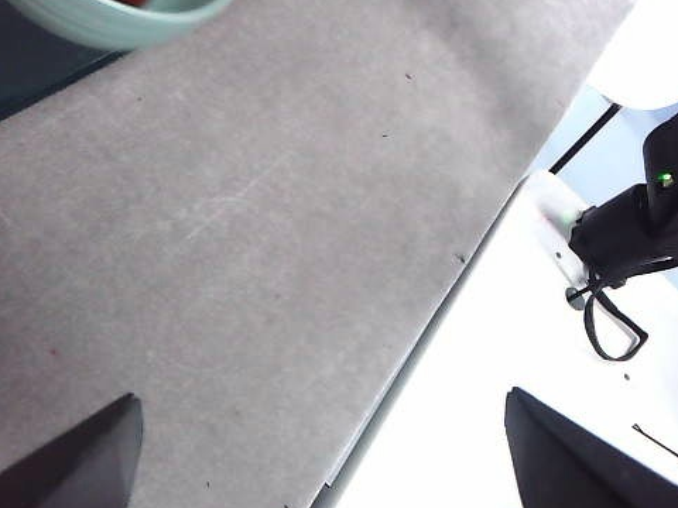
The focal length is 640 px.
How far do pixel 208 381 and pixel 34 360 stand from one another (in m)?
0.084

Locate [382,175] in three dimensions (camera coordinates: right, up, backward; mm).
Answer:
(31, 57, -462)

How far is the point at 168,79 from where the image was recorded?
0.400 metres

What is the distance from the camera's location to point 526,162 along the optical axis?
55.5 cm

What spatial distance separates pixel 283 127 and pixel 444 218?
13.7cm

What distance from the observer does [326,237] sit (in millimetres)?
412

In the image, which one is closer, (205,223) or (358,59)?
(205,223)

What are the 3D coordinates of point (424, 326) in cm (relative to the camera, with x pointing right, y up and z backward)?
(5.6, -4.8, -42.4)

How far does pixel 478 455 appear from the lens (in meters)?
0.401

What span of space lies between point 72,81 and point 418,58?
0.288 metres

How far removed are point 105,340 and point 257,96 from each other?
0.653ft

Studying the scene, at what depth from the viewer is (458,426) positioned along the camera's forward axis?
0.402 metres

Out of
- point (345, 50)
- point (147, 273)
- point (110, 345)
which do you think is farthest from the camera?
point (345, 50)

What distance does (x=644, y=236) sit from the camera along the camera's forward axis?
0.471 metres

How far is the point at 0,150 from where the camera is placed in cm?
32.7

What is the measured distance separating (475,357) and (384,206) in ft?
0.394

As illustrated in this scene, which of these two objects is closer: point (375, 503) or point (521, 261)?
point (375, 503)

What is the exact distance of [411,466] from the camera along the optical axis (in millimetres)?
374

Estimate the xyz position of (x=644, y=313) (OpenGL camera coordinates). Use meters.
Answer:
(0.257, -0.051, -0.547)

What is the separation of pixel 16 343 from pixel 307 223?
7.19 inches

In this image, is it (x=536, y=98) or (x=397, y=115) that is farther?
(x=536, y=98)

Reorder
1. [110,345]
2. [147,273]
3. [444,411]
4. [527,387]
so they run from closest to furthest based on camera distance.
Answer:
[110,345], [147,273], [444,411], [527,387]

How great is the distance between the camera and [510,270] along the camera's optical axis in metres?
0.487
